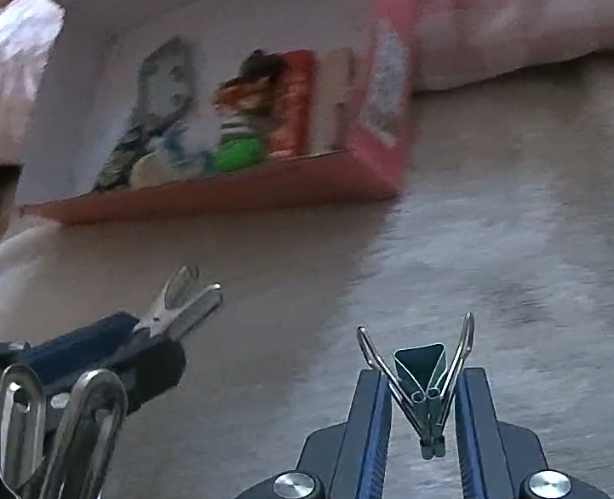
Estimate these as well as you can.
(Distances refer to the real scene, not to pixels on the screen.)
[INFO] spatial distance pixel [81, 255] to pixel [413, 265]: 0.235m
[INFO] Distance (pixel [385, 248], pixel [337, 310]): 0.033m
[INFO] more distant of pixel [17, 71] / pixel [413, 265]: Pixel [17, 71]
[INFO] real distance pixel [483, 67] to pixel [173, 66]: 0.204m
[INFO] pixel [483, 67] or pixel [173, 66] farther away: Pixel [173, 66]
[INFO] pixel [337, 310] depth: 0.203m
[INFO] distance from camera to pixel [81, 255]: 0.331m
